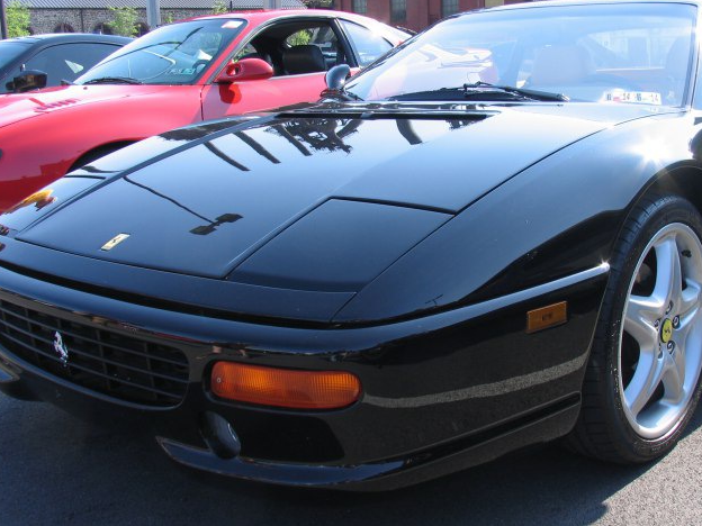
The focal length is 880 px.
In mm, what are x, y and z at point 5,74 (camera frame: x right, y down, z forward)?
(-2474, -1355, 6492)

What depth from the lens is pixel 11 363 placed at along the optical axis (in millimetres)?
2165

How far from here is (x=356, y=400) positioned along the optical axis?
1660 mm

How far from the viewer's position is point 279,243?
1.89m

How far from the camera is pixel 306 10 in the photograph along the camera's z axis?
19.8ft

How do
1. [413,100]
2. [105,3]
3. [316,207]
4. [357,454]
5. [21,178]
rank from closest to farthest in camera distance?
1. [357,454]
2. [316,207]
3. [413,100]
4. [21,178]
5. [105,3]

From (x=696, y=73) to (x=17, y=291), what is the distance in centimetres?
202

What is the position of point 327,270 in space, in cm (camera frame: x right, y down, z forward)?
(-5, 1, 177)

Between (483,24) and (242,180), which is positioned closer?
(242,180)

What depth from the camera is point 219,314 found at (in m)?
1.75

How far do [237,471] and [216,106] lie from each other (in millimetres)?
3659

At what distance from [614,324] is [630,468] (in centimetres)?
48

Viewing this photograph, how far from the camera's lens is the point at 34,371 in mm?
2093

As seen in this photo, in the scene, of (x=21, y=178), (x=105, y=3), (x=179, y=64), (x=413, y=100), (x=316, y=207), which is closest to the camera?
(x=316, y=207)

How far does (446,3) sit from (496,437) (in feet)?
108

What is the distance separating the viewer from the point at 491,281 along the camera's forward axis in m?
1.76

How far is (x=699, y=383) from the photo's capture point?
2397mm

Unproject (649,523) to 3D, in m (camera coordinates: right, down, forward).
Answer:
(0.70, 0.61, 2.00)

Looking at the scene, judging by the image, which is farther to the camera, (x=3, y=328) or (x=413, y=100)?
(x=413, y=100)

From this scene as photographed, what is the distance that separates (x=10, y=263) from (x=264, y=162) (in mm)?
675

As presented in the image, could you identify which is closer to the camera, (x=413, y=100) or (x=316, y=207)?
(x=316, y=207)

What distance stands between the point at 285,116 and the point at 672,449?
1.57 metres

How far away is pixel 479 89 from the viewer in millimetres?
2859
